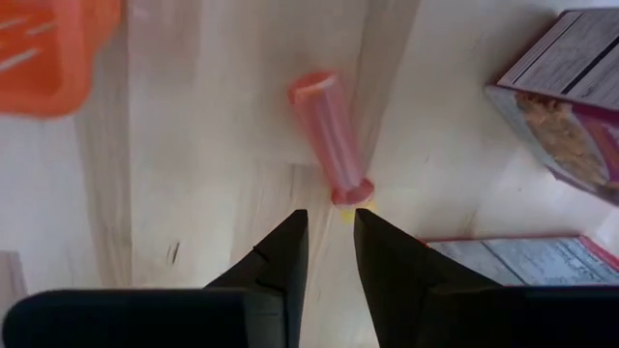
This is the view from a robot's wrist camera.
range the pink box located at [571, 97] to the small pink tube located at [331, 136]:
0.084 m
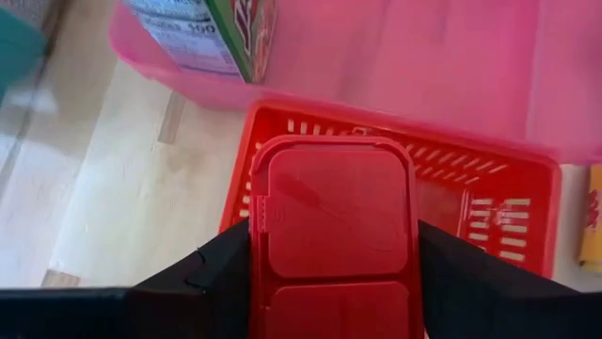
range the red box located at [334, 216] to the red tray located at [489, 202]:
0.132 m
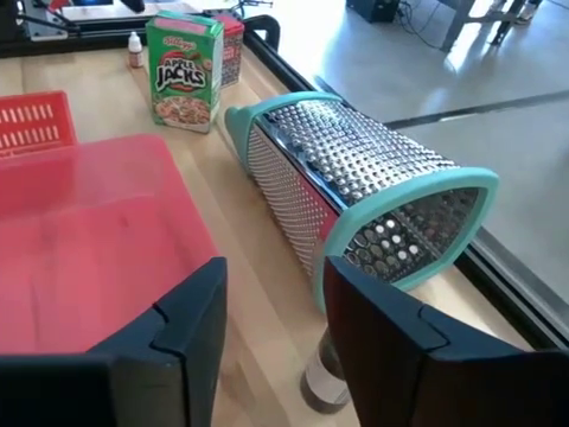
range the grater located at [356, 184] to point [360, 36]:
3.198 m
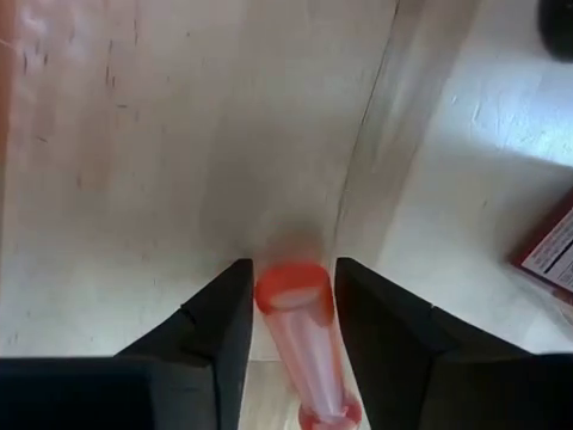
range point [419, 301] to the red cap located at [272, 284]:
0.039 m
